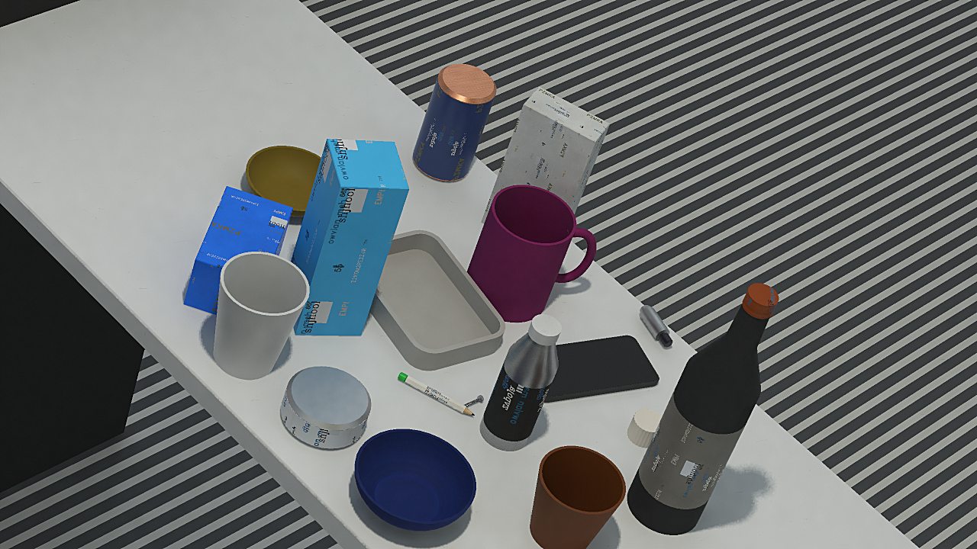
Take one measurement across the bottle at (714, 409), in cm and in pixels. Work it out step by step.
True size: about 7.5 cm
Opposite edges: (674, 390), (745, 425)
Size in pixels = sqrt((745 - 674)^2 + (425 - 390)^2) = 79 px
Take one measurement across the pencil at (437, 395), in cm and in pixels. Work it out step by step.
True size: about 8.6 cm
Opposite edges: (399, 375), (474, 415)
Size in pixels = sqrt((474 - 399)^2 + (415 - 375)^2) = 85 px
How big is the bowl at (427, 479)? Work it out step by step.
True size: about 11.6 cm
Opposite edges: (356, 479), (475, 479)
Size in pixels = 475 - 356 = 119 px
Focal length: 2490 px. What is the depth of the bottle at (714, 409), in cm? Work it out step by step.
Depth = focal length * true size / size in pixels = 2490 * 7.5 / 79 = 236.4 cm
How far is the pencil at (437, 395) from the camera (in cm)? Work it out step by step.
Depth = focal length * true size / size in pixels = 2490 * 8.6 / 85 = 251.9 cm
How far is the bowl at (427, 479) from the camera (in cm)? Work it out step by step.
Depth = focal length * true size / size in pixels = 2490 * 11.6 / 119 = 242.7 cm
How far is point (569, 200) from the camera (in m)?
2.67
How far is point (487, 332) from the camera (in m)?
2.61
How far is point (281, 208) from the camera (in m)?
2.57
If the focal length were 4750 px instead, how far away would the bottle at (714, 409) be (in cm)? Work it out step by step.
Depth = focal length * true size / size in pixels = 4750 * 7.5 / 79 = 450.9 cm
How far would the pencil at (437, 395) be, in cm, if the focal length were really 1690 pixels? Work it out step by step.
Depth = focal length * true size / size in pixels = 1690 * 8.6 / 85 = 171.0 cm
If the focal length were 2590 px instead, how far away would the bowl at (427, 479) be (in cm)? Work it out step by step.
Depth = focal length * true size / size in pixels = 2590 * 11.6 / 119 = 252.5 cm
